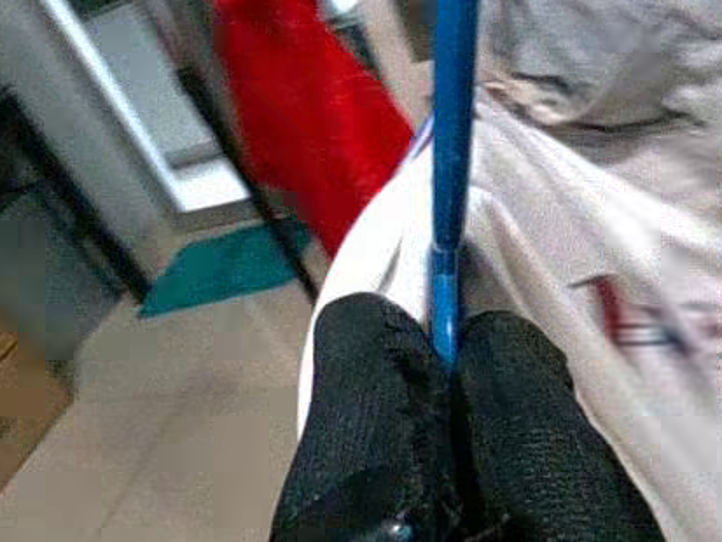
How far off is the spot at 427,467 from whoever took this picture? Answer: 6.2 cm
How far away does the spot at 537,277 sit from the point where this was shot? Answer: 13.9 cm
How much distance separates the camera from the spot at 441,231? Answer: 8.9 cm
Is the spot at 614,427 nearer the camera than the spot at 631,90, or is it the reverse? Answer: the spot at 614,427
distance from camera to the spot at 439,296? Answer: 9.1 cm
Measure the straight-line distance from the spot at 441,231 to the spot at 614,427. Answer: 5.7 cm
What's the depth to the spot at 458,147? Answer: 7.4 cm
